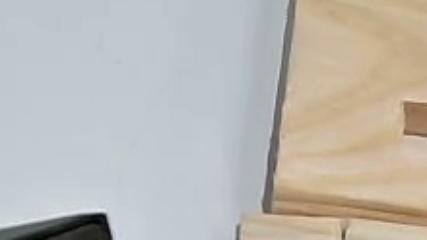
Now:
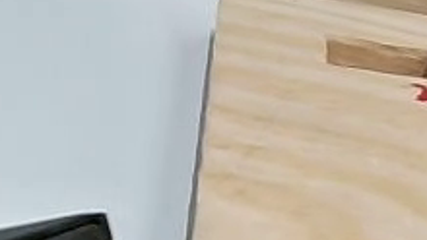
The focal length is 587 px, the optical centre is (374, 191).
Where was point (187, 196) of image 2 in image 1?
[285, 20]
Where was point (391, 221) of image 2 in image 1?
out of view
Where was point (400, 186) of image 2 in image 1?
out of view
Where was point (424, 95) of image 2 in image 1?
out of view
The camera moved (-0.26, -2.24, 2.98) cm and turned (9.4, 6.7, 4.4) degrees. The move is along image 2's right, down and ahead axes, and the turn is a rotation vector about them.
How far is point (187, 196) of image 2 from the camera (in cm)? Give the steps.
Same point in image 1: (285, 20)
Lens distortion: small
Without the rotation = (285, 20) rotated by (-9.4, -6.7, -4.4) degrees = (208, 127)
Parallax in y = 127 - 196 = -69 px
Pixels from centre = 127 - 191 = -64 px
Depth = (focal length * move down - pixels from centre * move ahead) / parallax = (587 * (-2.24) - (-64) * 2.98) / (-69) = (-1314.88 - (-190.72)) / (-69) = -1124.16 / (-69) = 16.3 cm
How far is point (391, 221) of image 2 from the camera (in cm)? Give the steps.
Same point in image 1: out of view, so can't triangulate
Depth by eye ~ 14.7 cm
